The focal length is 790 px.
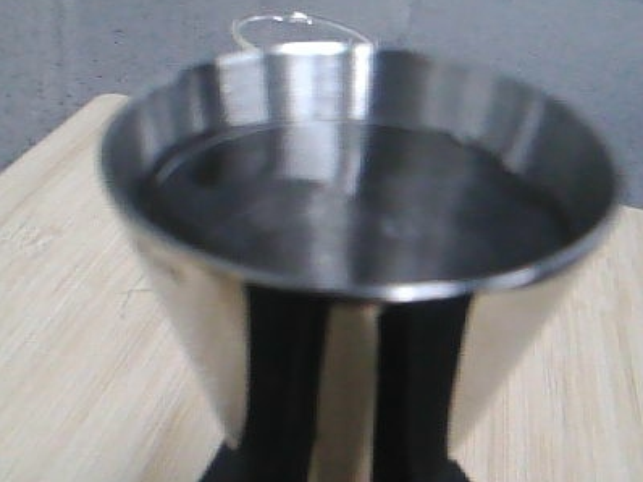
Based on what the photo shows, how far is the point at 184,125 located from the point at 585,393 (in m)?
0.178

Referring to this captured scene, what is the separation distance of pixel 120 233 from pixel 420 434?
0.681 ft

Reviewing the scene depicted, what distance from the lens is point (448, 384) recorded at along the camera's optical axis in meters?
0.067

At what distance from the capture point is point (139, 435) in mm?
194

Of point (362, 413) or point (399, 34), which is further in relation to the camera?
point (399, 34)

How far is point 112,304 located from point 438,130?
164 mm

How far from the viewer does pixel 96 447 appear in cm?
18.9

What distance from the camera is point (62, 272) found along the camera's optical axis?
243 millimetres

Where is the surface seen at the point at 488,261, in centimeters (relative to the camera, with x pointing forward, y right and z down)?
(8.9, 1.9, 0.2)

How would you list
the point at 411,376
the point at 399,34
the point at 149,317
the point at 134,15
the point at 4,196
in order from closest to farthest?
the point at 411,376 → the point at 149,317 → the point at 4,196 → the point at 134,15 → the point at 399,34

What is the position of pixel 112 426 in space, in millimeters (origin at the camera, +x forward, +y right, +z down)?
(195, -51, 45)

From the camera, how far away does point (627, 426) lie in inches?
8.61

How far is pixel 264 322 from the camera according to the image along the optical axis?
0.060m

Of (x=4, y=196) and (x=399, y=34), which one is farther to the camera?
(x=399, y=34)

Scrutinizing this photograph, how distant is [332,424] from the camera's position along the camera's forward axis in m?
0.069

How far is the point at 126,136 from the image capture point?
79 millimetres

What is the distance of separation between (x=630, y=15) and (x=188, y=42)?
0.393 meters

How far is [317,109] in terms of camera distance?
0.092 meters

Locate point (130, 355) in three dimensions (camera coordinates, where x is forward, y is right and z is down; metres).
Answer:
(0.217, -0.052, 0.031)

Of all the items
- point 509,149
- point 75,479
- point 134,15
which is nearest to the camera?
point 509,149

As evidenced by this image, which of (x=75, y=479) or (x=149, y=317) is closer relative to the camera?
(x=75, y=479)

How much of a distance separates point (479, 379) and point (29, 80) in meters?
0.370

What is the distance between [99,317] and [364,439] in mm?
171
